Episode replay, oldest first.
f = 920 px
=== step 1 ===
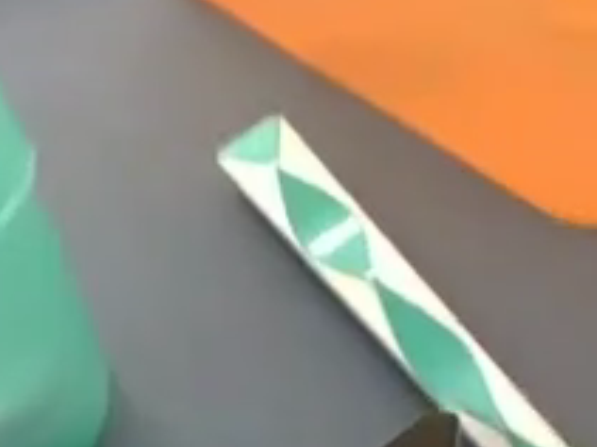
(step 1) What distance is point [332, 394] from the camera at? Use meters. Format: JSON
{"value_m": 0.139}
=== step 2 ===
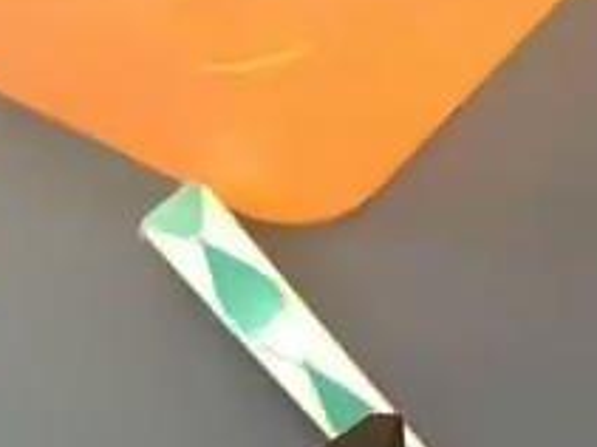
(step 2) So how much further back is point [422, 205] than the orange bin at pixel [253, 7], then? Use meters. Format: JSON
{"value_m": 0.041}
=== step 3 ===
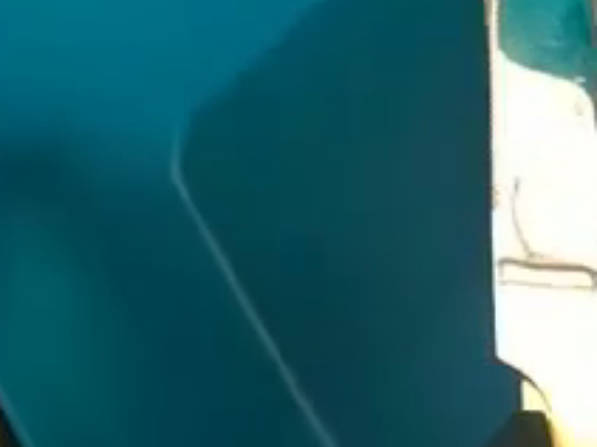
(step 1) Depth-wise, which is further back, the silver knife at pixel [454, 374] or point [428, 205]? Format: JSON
{"value": "point [428, 205]"}
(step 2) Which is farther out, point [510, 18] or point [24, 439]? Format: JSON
{"value": "point [510, 18]"}
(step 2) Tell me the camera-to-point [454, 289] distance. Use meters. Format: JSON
{"value_m": 0.168}
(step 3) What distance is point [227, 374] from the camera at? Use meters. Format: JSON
{"value_m": 0.206}
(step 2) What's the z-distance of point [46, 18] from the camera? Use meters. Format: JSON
{"value_m": 0.180}
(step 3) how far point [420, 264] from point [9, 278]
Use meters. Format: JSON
{"value_m": 0.078}
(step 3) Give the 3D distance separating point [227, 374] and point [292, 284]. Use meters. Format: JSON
{"value_m": 0.024}
